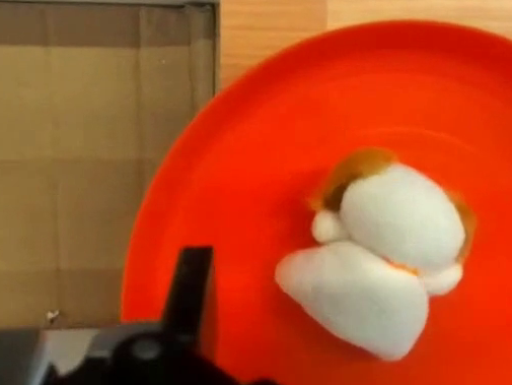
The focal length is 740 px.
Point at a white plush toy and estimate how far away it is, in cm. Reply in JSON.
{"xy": [391, 223], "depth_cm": 23.8}
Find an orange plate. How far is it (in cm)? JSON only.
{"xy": [428, 88], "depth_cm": 26.7}
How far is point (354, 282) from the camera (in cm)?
24.2
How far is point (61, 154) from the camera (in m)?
0.357
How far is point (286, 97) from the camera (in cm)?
25.9
